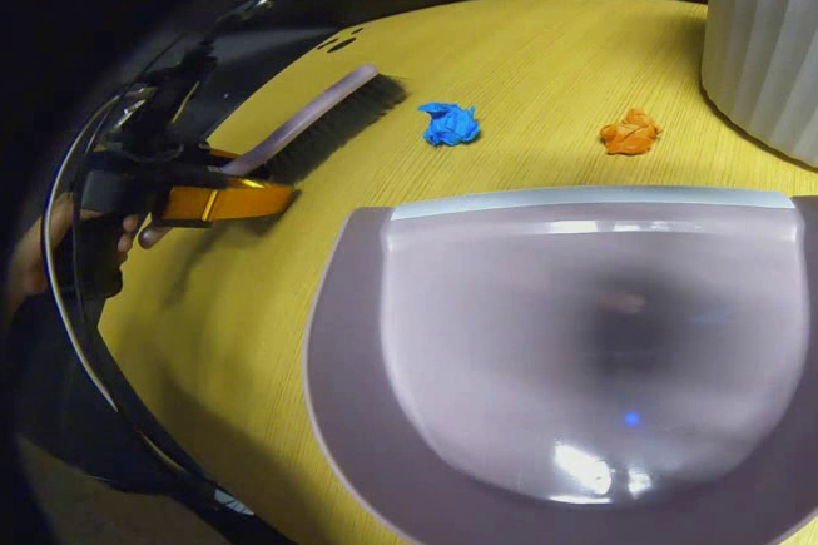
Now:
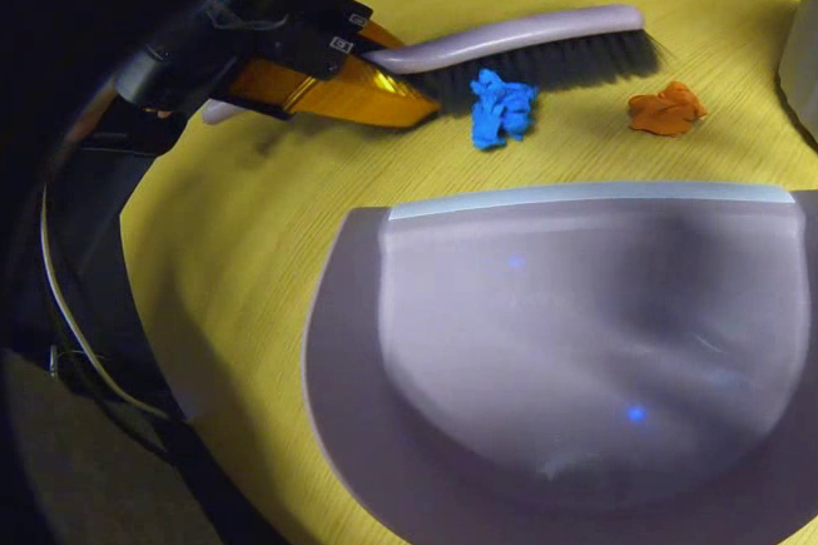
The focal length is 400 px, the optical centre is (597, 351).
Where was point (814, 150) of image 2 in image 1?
[749, 141]
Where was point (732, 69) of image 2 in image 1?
[666, 90]
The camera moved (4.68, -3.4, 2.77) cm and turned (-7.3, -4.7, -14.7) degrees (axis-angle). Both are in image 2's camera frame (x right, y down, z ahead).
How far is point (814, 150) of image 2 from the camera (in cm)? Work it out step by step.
Same point in image 1: (749, 141)
Lens distortion: too large to triangulate
Estimated depth ≈ 16.7 cm
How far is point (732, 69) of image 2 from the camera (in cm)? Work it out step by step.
Same point in image 1: (666, 90)
Lens distortion: too large to triangulate
Estimated depth ≈ 18.0 cm
